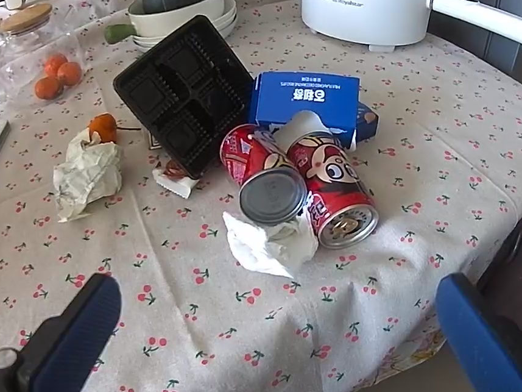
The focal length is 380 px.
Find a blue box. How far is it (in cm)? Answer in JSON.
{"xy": [306, 100], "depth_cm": 32.8}
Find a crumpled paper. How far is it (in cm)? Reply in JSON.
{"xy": [89, 170], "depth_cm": 29.6}
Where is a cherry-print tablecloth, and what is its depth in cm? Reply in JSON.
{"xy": [232, 338], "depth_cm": 22.9}
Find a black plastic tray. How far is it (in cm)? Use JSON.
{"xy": [184, 94], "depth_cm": 32.7}
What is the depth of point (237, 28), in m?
0.599
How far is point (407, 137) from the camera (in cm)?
37.6
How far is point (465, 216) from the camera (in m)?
0.291
